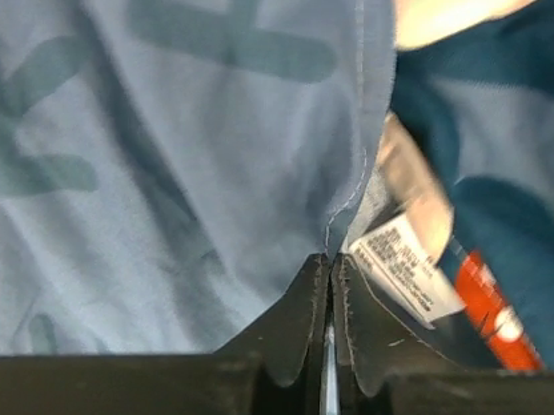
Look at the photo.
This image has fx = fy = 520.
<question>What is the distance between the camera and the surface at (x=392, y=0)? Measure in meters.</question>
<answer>0.129 meters</answer>
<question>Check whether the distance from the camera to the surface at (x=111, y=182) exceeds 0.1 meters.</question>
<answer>Yep</answer>
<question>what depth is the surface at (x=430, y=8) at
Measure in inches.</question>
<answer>5.0 inches</answer>
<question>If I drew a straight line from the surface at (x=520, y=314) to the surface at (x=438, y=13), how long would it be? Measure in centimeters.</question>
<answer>10.1 centimeters</answer>
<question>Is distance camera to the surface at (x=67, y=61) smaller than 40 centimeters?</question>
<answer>Yep</answer>
